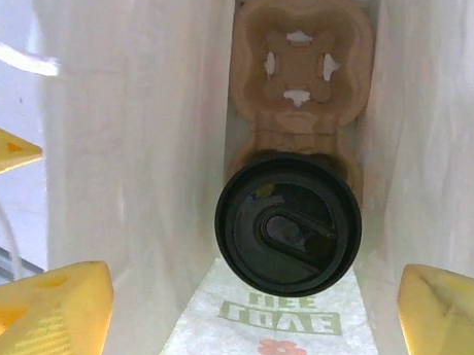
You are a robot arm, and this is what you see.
1. Scanning the photo from top to bottom, do you reach the brown pulp cup carrier at [301, 67] before the takeout coffee at [288, 223]?
yes
2. In a depth map coloured red for near and blue for far, would the takeout coffee at [288, 223] be redder than the brown pulp cup carrier at [301, 67]?
yes
3. If a banner gradually covered the image from the bottom up, which of the takeout coffee at [288, 223] or the brown pulp cup carrier at [301, 67] would be hidden first?
the takeout coffee
